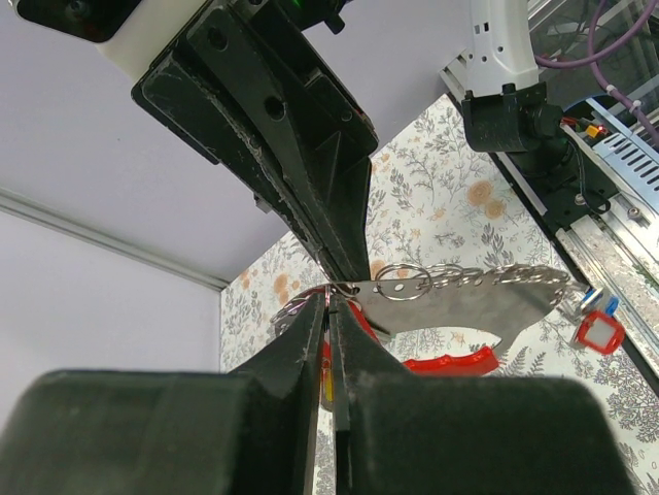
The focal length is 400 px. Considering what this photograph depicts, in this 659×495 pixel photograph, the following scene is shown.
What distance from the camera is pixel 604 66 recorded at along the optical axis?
507mm

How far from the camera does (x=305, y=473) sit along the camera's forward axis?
2.75 inches

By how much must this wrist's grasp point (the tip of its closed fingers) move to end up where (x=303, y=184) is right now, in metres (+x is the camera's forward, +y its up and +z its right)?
(0.012, 0.046, -0.008)

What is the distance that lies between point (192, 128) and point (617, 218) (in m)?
0.456

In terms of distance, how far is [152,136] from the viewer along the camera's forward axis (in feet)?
2.438

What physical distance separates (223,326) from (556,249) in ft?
2.429

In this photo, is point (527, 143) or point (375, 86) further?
point (375, 86)

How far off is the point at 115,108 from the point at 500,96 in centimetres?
62.7

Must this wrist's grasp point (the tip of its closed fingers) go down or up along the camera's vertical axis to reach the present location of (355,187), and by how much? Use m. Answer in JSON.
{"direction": "up", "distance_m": 0.051}

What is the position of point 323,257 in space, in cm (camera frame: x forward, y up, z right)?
(16.2, -0.2, -0.3)

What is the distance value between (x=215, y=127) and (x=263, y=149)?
22mm

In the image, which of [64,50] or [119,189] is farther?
[119,189]

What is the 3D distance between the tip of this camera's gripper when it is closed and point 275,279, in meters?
0.736

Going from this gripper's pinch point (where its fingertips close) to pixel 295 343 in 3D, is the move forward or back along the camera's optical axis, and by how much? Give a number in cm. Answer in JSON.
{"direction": "back", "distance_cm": 5.4}

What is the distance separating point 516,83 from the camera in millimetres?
404

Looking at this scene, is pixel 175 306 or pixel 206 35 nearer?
pixel 206 35

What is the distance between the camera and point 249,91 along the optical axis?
0.520 ft

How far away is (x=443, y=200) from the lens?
621 mm

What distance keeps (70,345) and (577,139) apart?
0.879 meters

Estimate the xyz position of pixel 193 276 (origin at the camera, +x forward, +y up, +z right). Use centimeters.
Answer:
(101.9, -6.1, -35.4)

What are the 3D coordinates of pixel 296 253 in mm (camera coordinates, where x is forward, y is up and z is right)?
(857, 0, -77)

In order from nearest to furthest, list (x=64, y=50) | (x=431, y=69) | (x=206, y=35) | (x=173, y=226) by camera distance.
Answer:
(x=206, y=35), (x=64, y=50), (x=431, y=69), (x=173, y=226)

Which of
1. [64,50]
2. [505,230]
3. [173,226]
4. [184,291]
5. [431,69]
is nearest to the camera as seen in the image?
[505,230]

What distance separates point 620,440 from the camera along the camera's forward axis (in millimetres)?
361

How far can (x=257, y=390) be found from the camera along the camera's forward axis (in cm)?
4.0

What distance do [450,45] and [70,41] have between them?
0.625 m

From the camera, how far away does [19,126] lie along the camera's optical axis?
27.02 inches
